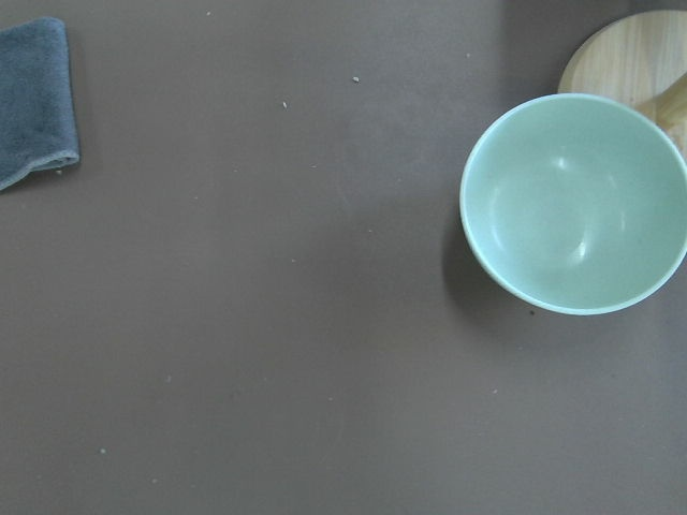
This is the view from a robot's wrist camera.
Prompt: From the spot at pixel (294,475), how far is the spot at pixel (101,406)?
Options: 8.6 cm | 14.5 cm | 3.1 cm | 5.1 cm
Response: 14.5 cm

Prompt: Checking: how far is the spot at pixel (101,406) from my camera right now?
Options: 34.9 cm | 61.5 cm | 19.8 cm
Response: 34.9 cm

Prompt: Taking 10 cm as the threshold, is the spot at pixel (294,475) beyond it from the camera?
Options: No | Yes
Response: Yes

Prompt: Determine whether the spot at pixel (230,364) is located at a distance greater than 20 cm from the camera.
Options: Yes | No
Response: Yes

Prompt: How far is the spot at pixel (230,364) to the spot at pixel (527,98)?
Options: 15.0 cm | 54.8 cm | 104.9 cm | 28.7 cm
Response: 28.7 cm

